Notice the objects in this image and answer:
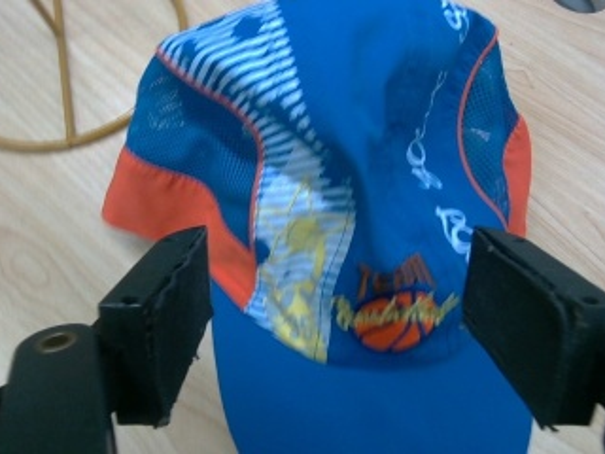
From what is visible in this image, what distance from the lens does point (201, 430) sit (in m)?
0.194

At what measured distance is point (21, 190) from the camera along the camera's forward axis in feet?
0.747

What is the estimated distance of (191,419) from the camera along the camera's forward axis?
196 mm

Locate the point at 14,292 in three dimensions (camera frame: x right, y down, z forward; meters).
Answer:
(-0.148, 0.033, 0.209)

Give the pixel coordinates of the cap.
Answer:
(348,171)

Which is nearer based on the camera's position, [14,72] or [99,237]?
[99,237]

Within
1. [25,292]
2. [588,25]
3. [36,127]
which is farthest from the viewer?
[588,25]

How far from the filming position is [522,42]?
277 millimetres

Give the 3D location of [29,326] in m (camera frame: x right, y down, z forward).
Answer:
(-0.136, 0.050, 0.204)

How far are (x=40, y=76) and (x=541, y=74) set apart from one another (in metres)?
0.321

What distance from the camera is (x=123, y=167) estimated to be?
0.604 ft

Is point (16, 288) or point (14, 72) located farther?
point (14, 72)

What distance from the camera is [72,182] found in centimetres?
23.0

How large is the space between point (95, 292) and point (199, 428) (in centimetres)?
8.6

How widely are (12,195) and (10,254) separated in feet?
0.112

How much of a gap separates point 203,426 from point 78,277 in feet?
0.326

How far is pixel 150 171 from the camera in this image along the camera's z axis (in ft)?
0.598

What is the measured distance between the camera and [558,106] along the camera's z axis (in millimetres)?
261
